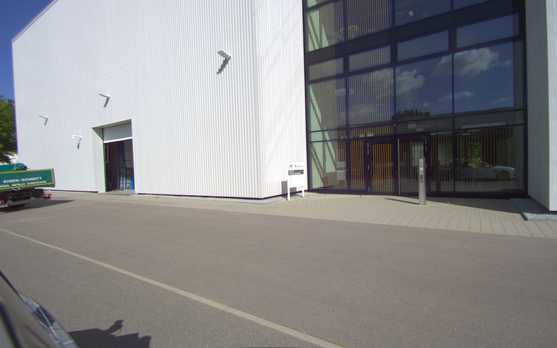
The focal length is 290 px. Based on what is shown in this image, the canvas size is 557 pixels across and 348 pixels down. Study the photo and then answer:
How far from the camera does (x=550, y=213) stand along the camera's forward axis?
267 inches

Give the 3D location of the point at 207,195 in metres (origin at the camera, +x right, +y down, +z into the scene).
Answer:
(-3.06, 1.00, 13.30)

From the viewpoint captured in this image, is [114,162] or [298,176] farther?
[114,162]

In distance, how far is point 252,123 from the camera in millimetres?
11630

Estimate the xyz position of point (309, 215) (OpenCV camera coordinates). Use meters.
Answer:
(1.02, 1.16, 8.27)

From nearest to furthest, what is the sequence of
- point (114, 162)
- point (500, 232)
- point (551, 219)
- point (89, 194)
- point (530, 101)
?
point (500, 232) → point (551, 219) → point (530, 101) → point (89, 194) → point (114, 162)

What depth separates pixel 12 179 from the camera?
40.5ft

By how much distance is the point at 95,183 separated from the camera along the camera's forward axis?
1979cm

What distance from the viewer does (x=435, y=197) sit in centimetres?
1104

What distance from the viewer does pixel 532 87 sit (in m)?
9.24

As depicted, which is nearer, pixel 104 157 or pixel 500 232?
pixel 500 232

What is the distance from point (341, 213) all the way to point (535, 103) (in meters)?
6.79

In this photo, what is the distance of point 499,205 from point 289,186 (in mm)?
6860

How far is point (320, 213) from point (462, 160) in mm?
6279

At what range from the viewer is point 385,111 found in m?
12.4

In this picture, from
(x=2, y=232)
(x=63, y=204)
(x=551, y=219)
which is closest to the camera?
(x=551, y=219)

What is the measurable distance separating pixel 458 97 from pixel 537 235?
7.13 metres

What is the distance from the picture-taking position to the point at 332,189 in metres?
16.3

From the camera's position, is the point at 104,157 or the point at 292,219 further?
the point at 104,157

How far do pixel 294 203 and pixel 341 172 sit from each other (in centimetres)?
373

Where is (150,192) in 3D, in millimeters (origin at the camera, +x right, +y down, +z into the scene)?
(-6765, 1039, 15897)

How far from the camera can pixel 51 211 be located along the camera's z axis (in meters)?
12.3

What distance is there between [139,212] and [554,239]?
36.5 ft
